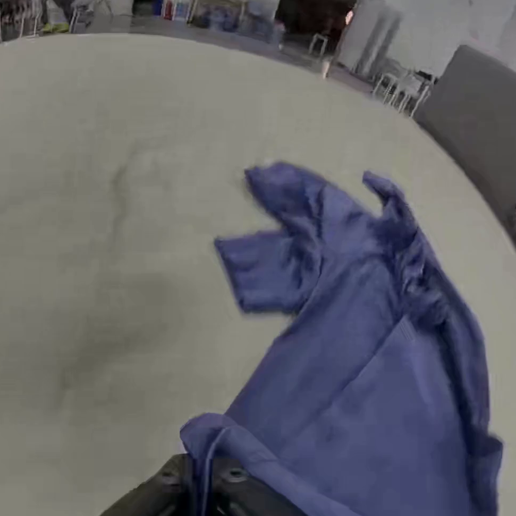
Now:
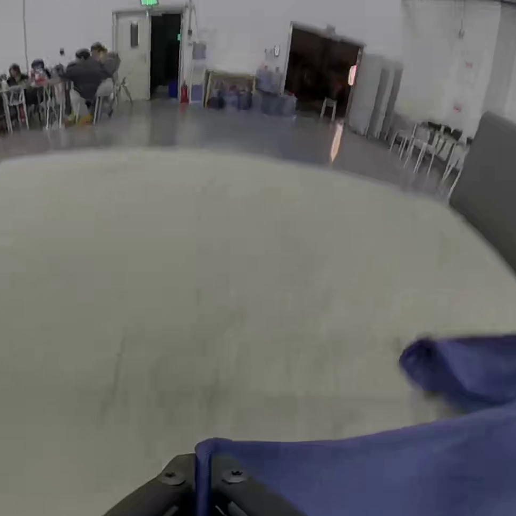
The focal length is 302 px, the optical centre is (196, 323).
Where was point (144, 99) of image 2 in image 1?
[126, 13]
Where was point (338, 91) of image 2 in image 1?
[331, 28]
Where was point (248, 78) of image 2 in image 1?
[238, 2]
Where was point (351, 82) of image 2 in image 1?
[346, 22]
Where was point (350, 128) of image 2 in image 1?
[338, 63]
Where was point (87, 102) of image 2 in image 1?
[65, 12]
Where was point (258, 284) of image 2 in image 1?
[208, 104]
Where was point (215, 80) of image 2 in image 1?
[203, 0]
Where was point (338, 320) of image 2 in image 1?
[282, 136]
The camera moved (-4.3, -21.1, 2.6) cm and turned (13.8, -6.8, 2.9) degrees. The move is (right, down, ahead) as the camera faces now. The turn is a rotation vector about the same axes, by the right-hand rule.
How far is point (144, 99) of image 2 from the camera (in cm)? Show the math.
Same point in image 1: (126, 13)
Lens distortion: too large to triangulate
Depth by eye ≈ 520.1 cm
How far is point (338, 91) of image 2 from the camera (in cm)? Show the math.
Same point in image 1: (331, 28)
Lens distortion: too large to triangulate
Depth by eye ≈ 507.6 cm
